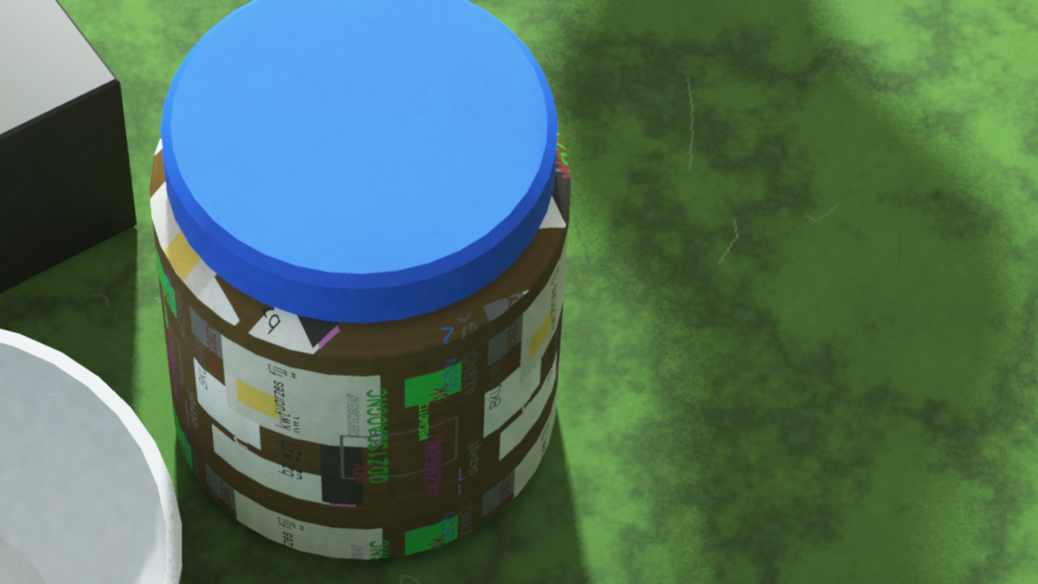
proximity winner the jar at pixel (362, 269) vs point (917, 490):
the jar at pixel (362, 269)
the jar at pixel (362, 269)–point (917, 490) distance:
15.4cm
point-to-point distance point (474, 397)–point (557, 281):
2.8cm
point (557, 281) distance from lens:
62.6cm
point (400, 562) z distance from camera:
66.5cm
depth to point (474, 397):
62.1cm
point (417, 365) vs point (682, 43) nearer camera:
point (417, 365)
